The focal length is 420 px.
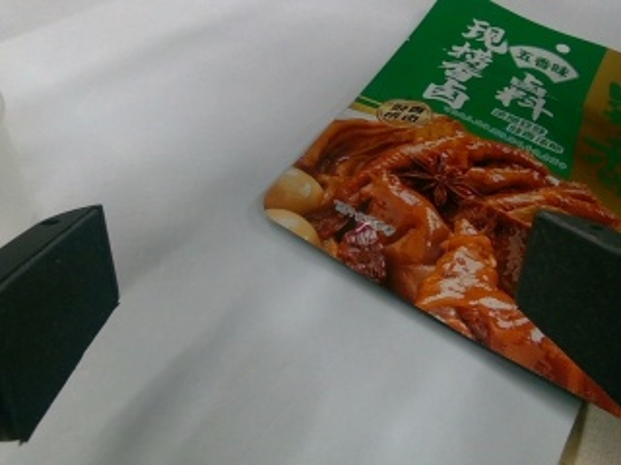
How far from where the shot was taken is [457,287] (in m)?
0.155

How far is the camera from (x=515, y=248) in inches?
6.47

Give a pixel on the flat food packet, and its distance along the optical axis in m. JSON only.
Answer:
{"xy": [497, 124], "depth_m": 0.207}

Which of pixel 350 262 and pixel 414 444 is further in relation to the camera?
pixel 350 262

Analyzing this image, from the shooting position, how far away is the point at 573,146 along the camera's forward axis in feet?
0.686

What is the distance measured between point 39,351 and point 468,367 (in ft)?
0.425

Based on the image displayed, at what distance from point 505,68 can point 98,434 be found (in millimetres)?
265

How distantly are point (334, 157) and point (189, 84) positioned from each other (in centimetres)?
8.7

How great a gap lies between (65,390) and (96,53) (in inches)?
6.77

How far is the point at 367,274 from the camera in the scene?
0.153 meters

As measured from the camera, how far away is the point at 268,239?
0.162 m

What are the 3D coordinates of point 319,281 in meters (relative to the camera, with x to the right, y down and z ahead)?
(0.003, 0.018, 0.155)

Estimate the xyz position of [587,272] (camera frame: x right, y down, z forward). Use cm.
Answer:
(5.0, 0.7, 7.8)

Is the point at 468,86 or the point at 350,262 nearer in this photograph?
the point at 350,262

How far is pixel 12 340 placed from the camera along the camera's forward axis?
0.060 metres

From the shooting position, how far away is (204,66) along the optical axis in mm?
219

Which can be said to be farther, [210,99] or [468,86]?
[468,86]

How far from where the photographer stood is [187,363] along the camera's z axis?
5.11 inches
